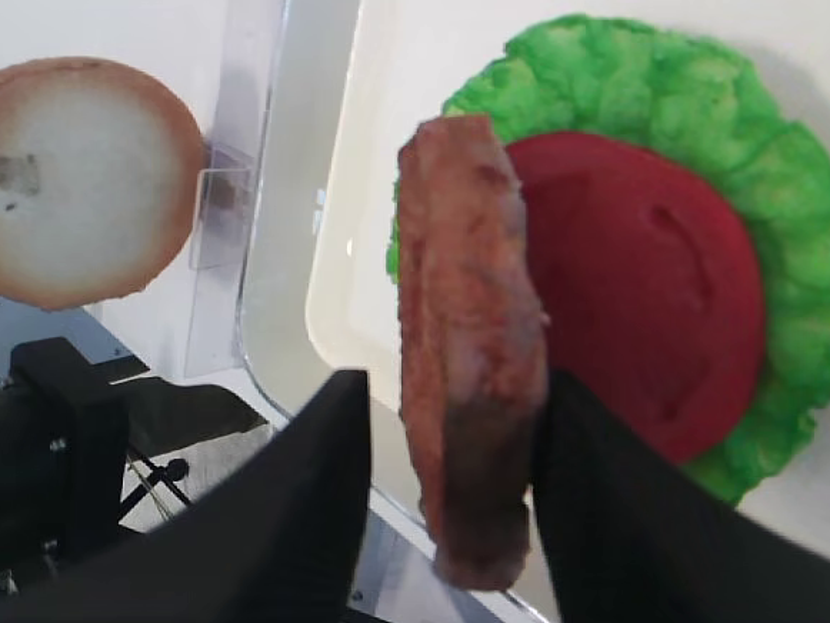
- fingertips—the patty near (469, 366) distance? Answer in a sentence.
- Right now, the patty near (469, 366) is 0.8 in from the gripper tips.
